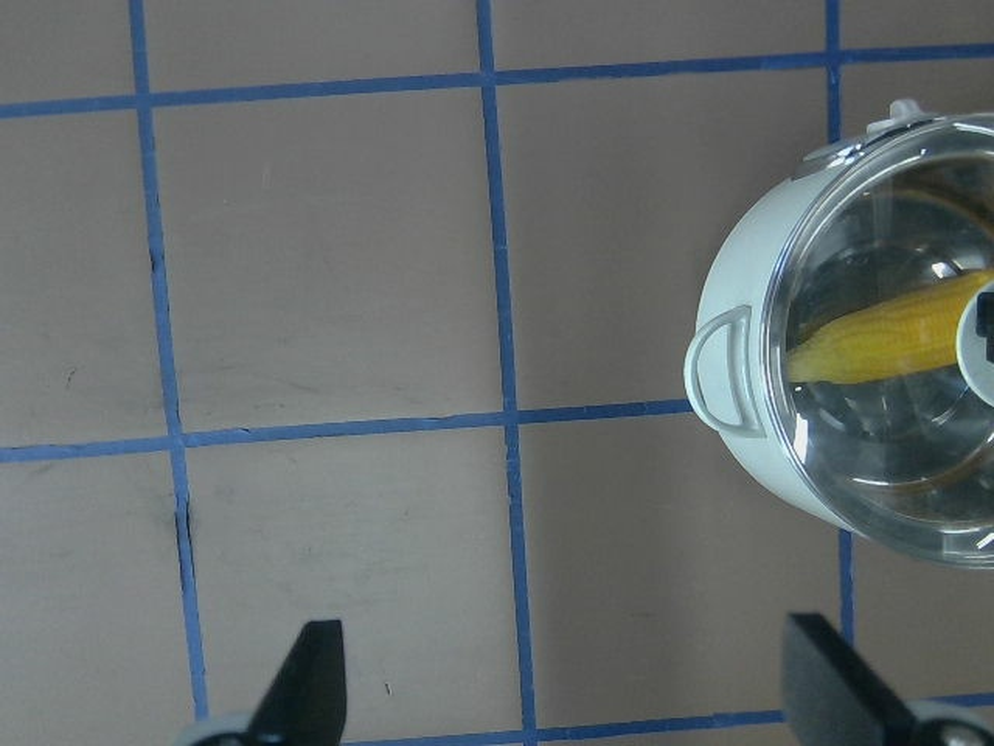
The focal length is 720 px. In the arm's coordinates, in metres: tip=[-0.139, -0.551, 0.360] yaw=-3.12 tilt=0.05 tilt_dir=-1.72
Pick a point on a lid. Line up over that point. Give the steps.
Lid: pixel (886, 268)
Going straight down, the gripper lands at: (514, 428)
Error right in the image ~ 0.240 m
Error up in the image ~ 0.109 m
Image right, in the arm's axes = (cos(yaw), sin(yaw)) = (cos(-3.12), sin(-3.12)) = (-1.000, -0.022)
Image up, in the arm's axes = (-sin(yaw), cos(yaw)) = (0.022, -1.000)
Move = error right * image right + error up * image up = 0.240 * (-1.000, -0.022) + 0.109 * (0.022, -1.000) = (-0.238, -0.114) m
Target = tip + move = (-0.139, -0.551) + (-0.238, -0.114) = (-0.377, -0.665) m
Distance to move = sqrt((-0.238)**2 + (-0.114)**2) = 0.264 m
Lined up already (within 0.02 m)? 0.264 >= 0.02, so no
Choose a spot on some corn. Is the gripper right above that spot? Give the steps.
Corn: pixel (903, 334)
Going straight down, the gripper lands at: (514, 428)
Error right in the image ~ 0.225 m
Error up in the image ~ 0.065 m
Image right, in the arm's axes = (cos(yaw), sin(yaw)) = (cos(-3.12), sin(-3.12)) = (-1.000, -0.022)
Image up, in the arm's axes = (-sin(yaw), cos(yaw)) = (0.022, -1.000)
Move = error right * image right + error up * image up = 0.225 * (-1.000, -0.022) + 0.065 * (0.022, -1.000) = (-0.224, -0.070) m
Target = tip + move = (-0.139, -0.551) + (-0.224, -0.070) = (-0.363, -0.621) m
Distance to move = sqrt((-0.224)**2 + (-0.070)**2) = 0.235 m
Lined up (within 0.02 m)? 0.235 >= 0.02, so no
